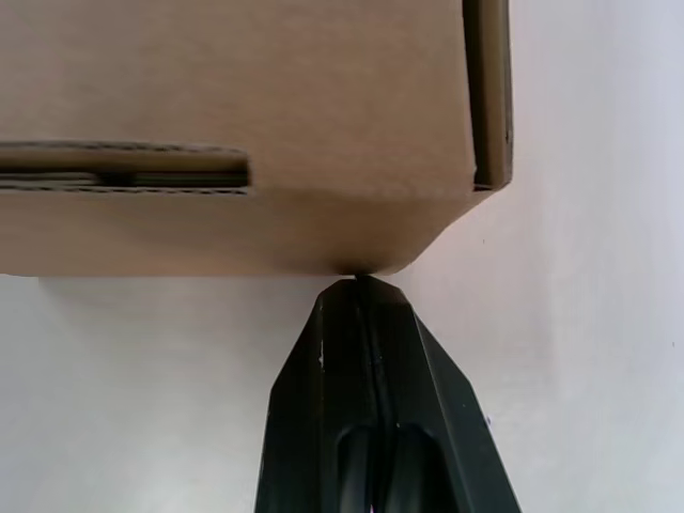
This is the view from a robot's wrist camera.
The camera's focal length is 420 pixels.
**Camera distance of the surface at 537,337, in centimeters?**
about 10.9 centimeters

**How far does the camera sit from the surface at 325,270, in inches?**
about 3.6 inches

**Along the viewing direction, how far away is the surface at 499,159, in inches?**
about 2.6 inches

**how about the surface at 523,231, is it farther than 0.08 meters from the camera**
yes

